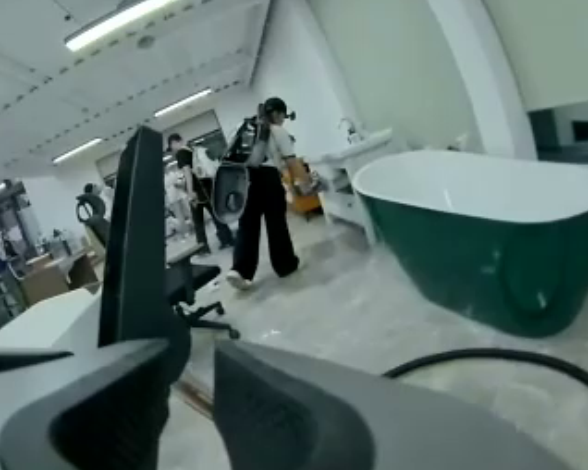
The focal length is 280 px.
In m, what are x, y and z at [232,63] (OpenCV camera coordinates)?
(-0.828, -2.691, 3.840)

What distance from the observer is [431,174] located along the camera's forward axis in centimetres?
160.1

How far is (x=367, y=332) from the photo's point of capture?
1418mm

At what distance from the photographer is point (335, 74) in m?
2.630

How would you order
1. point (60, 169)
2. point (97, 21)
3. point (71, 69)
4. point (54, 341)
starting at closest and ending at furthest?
point (54, 341)
point (97, 21)
point (71, 69)
point (60, 169)

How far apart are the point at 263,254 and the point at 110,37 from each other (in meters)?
2.901

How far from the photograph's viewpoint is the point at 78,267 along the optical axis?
2324 mm

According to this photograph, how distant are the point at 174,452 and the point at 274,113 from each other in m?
2.193

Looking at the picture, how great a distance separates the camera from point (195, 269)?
1.572 meters

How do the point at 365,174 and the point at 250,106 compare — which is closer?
the point at 365,174

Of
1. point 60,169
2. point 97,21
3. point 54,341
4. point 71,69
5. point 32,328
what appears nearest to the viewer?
point 54,341

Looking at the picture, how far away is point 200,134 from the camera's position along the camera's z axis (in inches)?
160.34

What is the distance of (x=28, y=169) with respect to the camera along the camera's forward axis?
2862 millimetres

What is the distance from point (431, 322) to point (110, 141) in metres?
4.447

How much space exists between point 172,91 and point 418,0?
3594mm

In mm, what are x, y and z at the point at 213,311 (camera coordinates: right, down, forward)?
(-564, 579, 1988)

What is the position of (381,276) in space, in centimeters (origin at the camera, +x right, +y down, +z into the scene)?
(56.0, 26.4, 185.6)

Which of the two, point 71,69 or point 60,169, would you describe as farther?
point 60,169

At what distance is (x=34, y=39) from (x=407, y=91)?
10.659 feet

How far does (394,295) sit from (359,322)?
280mm

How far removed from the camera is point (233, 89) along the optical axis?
13.747ft

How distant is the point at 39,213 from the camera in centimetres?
303.5

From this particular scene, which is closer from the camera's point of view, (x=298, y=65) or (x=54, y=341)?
(x=54, y=341)
